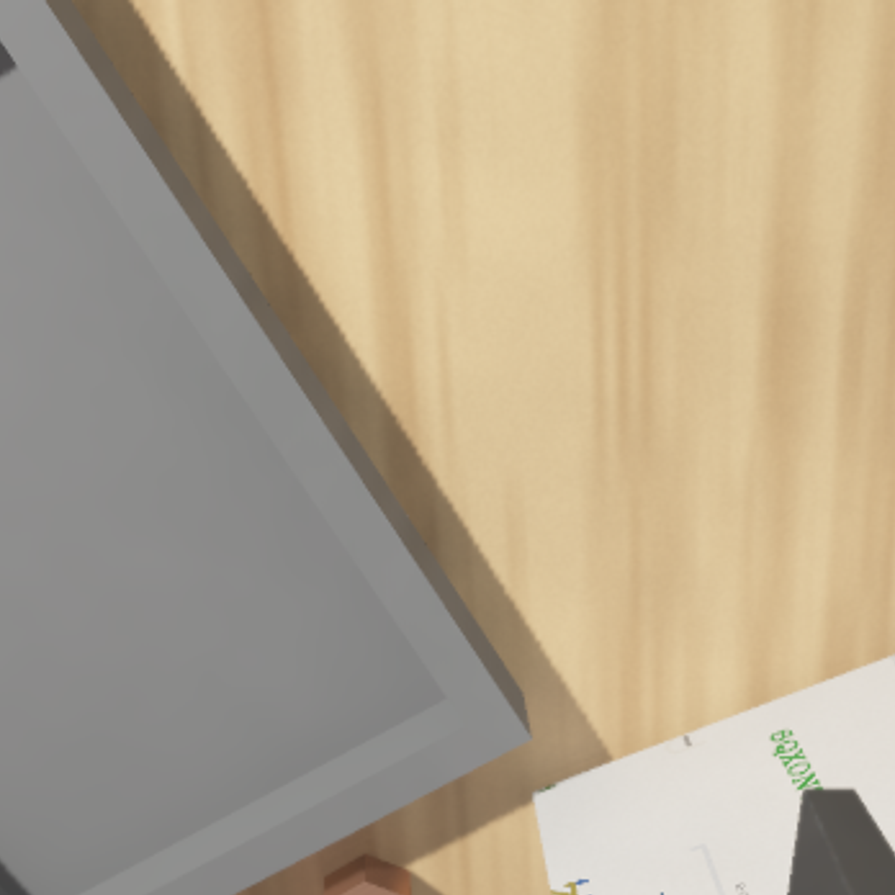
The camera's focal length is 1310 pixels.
Question: To get the tool pointing straight at the tray at pixel (70, 510), which way do I go and by how much?
Answer: Jog 35 mm to the left and 7 mm up.

Question: How far apart sideways are the gripper tips and pixel (183, 873), and in what direction?
Answer: It comes to 23 mm to the left.

Question: In the direction the gripper is pointing, how far off is the tray at pixel (70, 510)?
Answer: 63 mm more.

